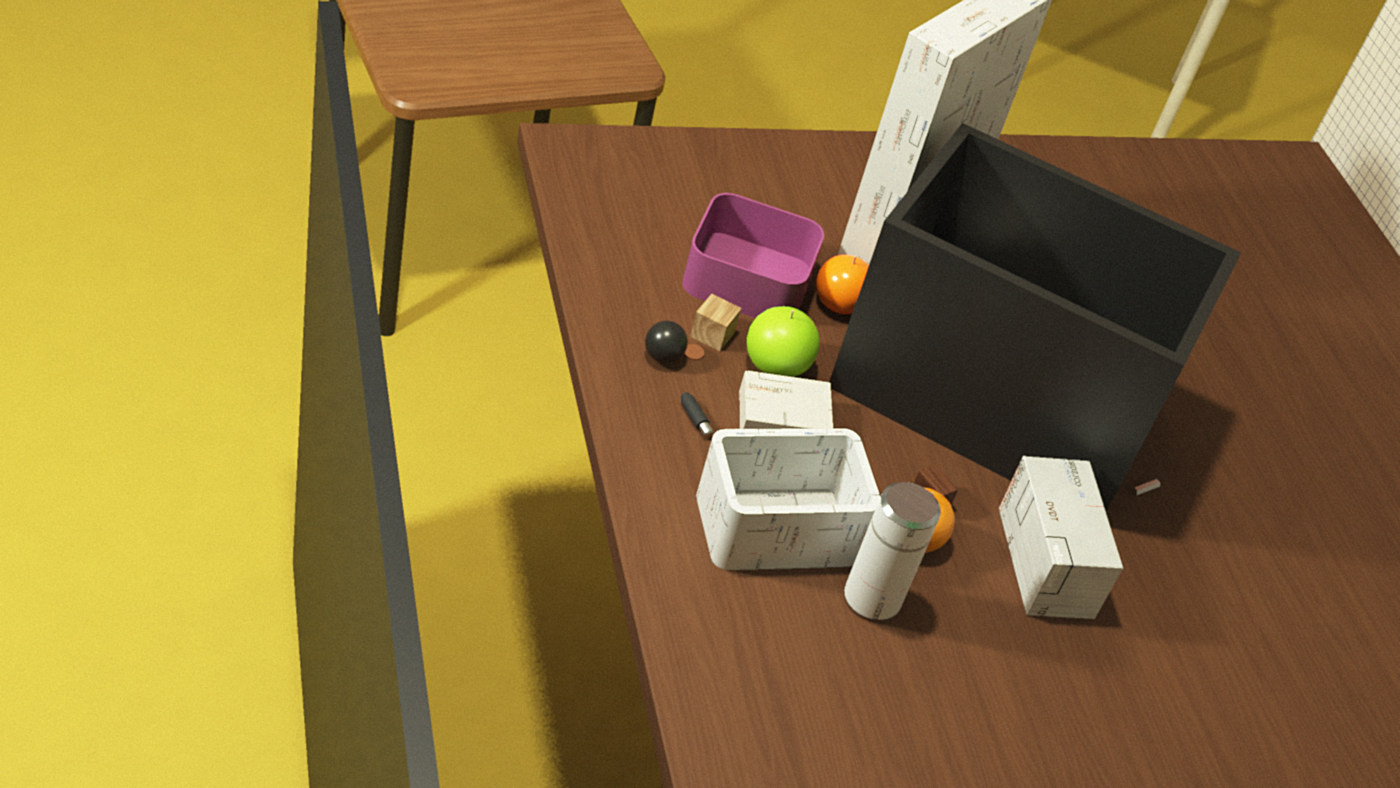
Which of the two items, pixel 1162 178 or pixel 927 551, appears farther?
pixel 1162 178

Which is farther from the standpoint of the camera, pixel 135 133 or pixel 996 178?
pixel 135 133

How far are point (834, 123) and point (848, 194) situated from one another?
1503 millimetres

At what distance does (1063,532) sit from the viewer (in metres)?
1.596

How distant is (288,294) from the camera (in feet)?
9.373

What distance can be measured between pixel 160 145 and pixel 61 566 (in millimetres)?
933

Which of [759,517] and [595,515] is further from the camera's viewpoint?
[595,515]

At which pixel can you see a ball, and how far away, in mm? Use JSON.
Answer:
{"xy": [666, 342], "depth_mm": 1733}

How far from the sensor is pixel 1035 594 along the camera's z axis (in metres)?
1.602

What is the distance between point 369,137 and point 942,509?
1.851 m

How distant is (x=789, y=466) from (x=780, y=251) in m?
0.349

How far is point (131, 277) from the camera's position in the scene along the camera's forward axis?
281.6 cm

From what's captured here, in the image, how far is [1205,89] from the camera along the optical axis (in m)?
3.843

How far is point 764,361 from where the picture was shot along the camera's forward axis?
5.725ft

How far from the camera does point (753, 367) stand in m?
1.784

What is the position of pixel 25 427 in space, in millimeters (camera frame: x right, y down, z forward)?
(-978, 49, 2561)

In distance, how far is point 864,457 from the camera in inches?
63.46

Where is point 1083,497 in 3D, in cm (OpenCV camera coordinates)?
(35.5, 9.6, 163.3)
